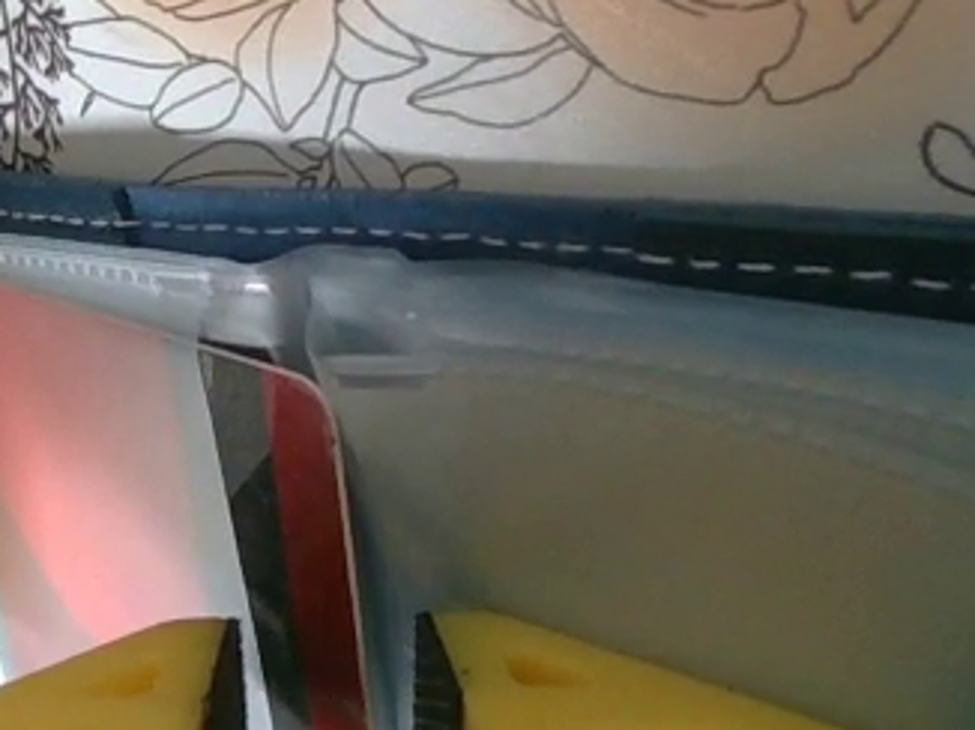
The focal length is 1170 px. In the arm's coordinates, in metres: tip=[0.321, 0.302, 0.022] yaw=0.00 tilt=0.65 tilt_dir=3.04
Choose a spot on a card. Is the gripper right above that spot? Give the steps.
Card: at (309, 495)
Where the gripper would land: (363, 637)
Error right in the image: about -0.005 m
Error up in the image: about 0.012 m
Image right, in the arm's axes = (cos(yaw), sin(yaw)) = (cos(0.00), sin(0.00)) = (1.000, 0.000)
Image up, in the arm's axes = (-sin(yaw), cos(yaw)) = (0.000, 1.000)
Move = error right * image right + error up * image up = -0.005 * (1.000, 0.000) + 0.012 * (0.000, 1.000) = (-0.005, 0.012) m
Target = tip + move = (0.321, 0.302) + (-0.005, 0.012) = (0.316, 0.314) m
Length of the move = sqrt((-0.005)^2 + 0.012^2) = 0.013 m
Lined up (within 0.02 m)? 0.013 < 0.02, so yes
